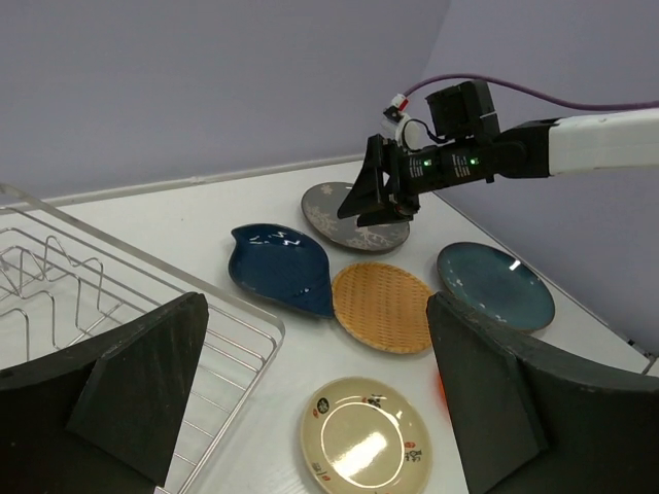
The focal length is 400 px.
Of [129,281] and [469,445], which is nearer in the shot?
[469,445]

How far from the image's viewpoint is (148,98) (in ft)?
2.087

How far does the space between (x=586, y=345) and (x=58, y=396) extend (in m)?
0.777

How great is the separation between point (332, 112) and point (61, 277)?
611 mm

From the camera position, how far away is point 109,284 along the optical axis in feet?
1.731

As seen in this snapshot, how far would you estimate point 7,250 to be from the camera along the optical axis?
0.525 meters

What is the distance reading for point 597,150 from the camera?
39.0cm

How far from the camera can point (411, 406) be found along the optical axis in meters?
0.489

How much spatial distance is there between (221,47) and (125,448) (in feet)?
2.263

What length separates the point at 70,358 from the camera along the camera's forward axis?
0.084 metres

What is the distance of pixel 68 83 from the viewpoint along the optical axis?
56.0 centimetres

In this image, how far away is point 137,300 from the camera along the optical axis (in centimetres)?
52.0

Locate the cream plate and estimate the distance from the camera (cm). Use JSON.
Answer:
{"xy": [362, 445], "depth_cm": 44.6}

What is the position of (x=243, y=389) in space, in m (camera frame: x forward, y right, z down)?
(0.462, -0.103, 0.157)

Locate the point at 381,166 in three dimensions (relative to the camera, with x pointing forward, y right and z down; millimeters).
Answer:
(527, 64, -113)

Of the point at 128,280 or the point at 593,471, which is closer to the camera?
the point at 593,471

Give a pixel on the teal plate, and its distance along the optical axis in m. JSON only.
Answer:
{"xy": [494, 283], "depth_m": 0.718}

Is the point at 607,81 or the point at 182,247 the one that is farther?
the point at 607,81

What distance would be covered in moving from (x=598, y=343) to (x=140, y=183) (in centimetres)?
84.9
